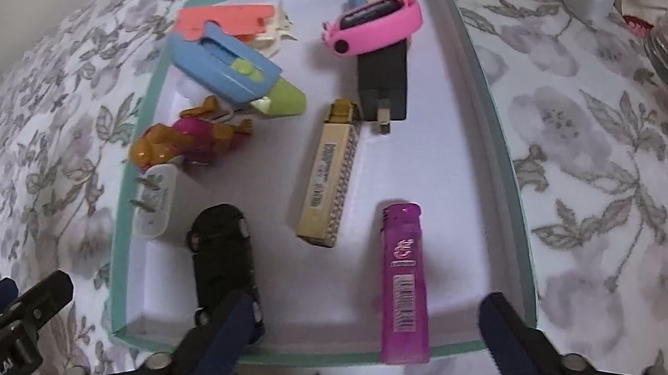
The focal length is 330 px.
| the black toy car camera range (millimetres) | 158 |
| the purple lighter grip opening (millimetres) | 19 |
